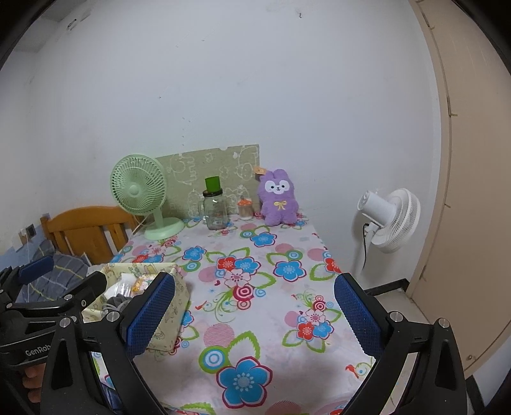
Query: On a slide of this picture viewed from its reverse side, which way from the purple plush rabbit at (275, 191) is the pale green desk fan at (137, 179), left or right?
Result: right
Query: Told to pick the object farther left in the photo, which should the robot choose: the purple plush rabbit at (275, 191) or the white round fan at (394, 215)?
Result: the purple plush rabbit
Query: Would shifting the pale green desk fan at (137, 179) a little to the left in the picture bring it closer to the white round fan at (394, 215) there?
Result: no
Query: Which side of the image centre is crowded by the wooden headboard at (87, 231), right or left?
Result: left
